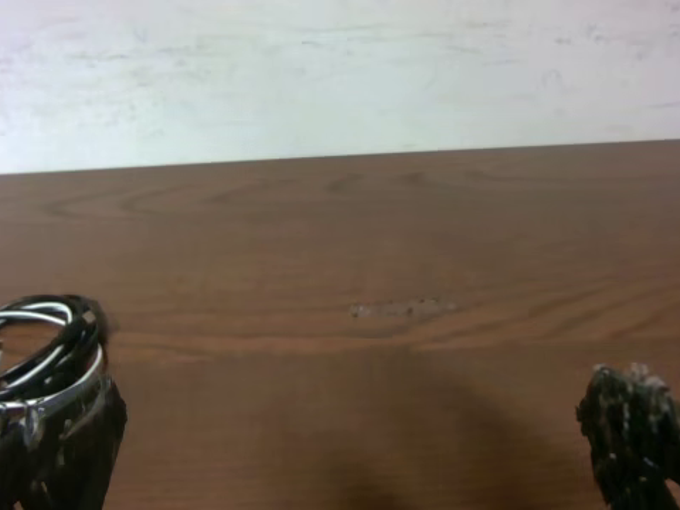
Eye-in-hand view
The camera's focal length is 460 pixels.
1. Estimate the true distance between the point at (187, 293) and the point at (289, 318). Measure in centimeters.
I get 9.7 cm.
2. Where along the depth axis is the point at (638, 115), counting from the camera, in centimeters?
Roughly 58.8 cm from the viewpoint.
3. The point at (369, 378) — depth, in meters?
Estimated at 0.307 m.
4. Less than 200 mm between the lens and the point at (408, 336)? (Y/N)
N.
